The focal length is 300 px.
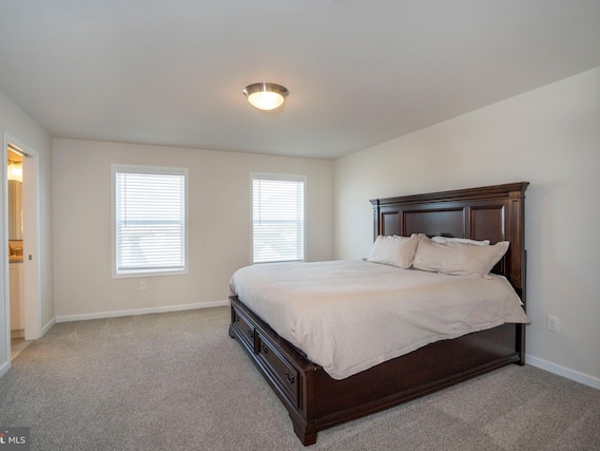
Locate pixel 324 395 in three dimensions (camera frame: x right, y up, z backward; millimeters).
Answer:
(148, -1047, -1877)

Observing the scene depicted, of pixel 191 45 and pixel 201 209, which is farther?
pixel 201 209

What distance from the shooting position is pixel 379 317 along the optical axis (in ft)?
6.68

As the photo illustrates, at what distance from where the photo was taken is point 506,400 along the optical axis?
2247 millimetres

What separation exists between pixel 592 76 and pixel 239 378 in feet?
12.2

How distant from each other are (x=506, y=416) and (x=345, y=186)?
12.9 ft

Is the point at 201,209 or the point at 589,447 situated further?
the point at 201,209

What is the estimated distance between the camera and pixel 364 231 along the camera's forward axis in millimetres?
4892

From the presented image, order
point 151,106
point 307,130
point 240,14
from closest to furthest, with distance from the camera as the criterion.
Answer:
point 240,14 → point 151,106 → point 307,130

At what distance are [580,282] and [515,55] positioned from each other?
1.86 meters

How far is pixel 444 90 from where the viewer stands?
2745 millimetres

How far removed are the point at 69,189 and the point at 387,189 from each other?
175 inches

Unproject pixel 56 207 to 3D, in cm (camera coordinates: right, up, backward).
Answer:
(-332, 24, -407)

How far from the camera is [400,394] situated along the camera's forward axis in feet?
7.15

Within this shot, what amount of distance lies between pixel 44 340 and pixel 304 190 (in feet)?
13.6

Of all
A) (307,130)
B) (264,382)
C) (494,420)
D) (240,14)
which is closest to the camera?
(240,14)

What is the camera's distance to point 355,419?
6.64 feet

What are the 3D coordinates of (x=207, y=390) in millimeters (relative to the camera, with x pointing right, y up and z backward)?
(-740, -1311, -2405)

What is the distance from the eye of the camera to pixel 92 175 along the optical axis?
422cm

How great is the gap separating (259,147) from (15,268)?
3441 mm

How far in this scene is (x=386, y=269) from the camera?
3.25 m

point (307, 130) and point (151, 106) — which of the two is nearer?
point (151, 106)

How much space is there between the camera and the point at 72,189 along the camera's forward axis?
4.14 m
